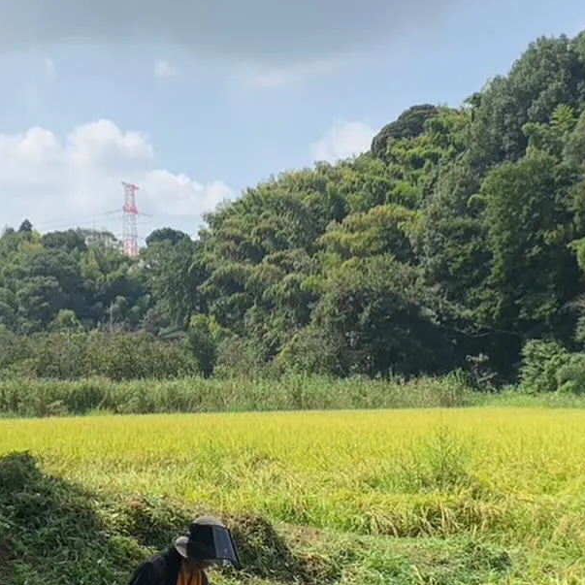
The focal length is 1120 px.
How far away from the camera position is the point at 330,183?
68055mm

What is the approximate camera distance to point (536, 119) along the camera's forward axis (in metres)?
57.5

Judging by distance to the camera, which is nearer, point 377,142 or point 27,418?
point 27,418

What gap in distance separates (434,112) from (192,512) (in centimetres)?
6351

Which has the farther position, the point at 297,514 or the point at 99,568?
the point at 297,514

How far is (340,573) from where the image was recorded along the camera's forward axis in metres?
9.16

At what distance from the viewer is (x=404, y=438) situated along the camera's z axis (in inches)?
712

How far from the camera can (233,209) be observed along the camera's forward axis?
70885mm

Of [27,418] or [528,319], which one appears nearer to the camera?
[27,418]

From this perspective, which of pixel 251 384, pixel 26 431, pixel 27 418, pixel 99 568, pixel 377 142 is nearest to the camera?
pixel 99 568

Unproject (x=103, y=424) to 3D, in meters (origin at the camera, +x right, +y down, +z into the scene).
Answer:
(-3.82, 2.65, 22.55)

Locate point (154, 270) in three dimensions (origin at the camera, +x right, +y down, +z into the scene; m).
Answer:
(-9.85, -1.62, 79.39)

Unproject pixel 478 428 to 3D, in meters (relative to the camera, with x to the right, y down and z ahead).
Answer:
(3.41, 2.48, 20.68)

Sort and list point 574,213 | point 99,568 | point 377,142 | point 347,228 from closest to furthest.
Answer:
point 99,568
point 574,213
point 347,228
point 377,142

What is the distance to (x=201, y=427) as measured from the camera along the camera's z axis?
21.2 m

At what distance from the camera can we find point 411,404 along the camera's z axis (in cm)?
3678

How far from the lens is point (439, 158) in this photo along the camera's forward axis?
6549cm

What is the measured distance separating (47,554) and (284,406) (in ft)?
82.2

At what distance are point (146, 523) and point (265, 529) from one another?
3.67 feet

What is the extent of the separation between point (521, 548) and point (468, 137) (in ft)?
173

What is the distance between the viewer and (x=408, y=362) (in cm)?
5179

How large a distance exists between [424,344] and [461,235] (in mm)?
5528

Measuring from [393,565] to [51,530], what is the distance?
277cm
